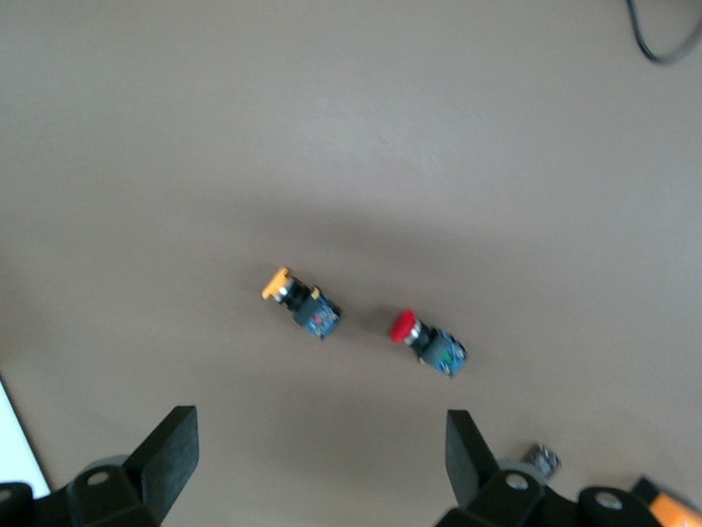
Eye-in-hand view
Q1. From where this photo was taken, how far away is the spot at <237, 301>?
A1. 0.47 m.

Q2. Please determine how far apart the spot at <153, 261> and the spot at <479, 147> are.
A2. 0.37 m.

Q3. What distance separates the spot at <680, 246> from the spot at <301, 163>?
A3. 0.40 m.

Q4. What is the distance between the spot at <637, 51> and the spot at <237, 301>, measured point to point?
A4. 0.47 m.

Q5. depth of the spot at <680, 246>
A5. 0.44 m.

